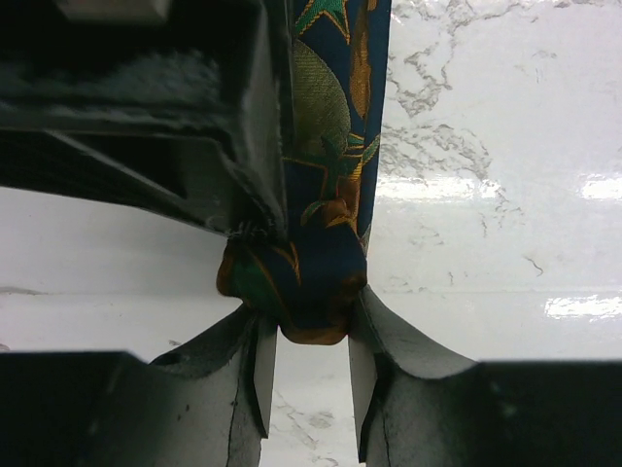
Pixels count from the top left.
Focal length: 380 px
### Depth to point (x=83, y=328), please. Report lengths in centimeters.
17.0 cm

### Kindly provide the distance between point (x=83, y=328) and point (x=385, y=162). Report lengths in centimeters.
15.0 cm

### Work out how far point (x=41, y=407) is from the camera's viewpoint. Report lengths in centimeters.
3.2 cm

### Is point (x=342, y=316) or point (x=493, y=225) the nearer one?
Point (x=342, y=316)

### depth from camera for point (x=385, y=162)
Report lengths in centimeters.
14.2 cm

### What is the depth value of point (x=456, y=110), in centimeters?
13.4 cm

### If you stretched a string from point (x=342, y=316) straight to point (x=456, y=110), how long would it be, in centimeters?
8.2 cm

